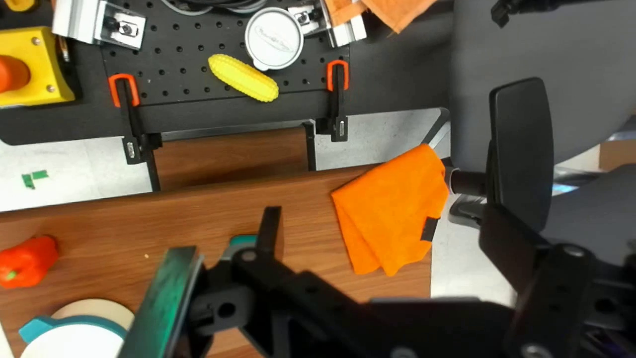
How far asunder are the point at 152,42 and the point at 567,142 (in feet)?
2.237

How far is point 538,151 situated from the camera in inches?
19.17

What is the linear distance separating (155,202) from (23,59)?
199 millimetres

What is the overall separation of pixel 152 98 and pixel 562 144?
2.198 ft

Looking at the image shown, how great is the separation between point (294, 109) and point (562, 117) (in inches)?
19.02

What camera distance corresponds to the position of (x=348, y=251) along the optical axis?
53.0 cm

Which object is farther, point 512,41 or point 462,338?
point 512,41

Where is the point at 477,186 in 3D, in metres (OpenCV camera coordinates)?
(0.236, 0.008, 0.544)

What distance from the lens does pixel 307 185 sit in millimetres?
492

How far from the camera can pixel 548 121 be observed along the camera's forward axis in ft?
1.574

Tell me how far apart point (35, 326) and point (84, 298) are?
62 millimetres

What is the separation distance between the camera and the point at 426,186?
20.46 inches

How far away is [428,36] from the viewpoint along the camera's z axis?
48.3 centimetres

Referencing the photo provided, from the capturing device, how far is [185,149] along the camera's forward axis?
1.041m

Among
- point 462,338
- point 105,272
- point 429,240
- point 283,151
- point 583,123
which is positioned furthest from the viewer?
point 283,151

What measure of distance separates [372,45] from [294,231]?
26.8 centimetres

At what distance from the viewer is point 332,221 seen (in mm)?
514

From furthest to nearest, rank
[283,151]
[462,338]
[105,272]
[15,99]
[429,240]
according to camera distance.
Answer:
1. [283,151]
2. [429,240]
3. [105,272]
4. [15,99]
5. [462,338]

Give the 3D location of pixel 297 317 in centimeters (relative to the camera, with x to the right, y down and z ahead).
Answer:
(-0.5, 3.3, 8.7)

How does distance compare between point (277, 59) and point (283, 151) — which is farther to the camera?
point (283, 151)

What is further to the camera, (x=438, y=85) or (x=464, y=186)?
(x=464, y=186)

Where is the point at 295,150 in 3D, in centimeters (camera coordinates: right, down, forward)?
(-7.2, -9.2, 111.2)

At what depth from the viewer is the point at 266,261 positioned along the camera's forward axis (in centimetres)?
11.2
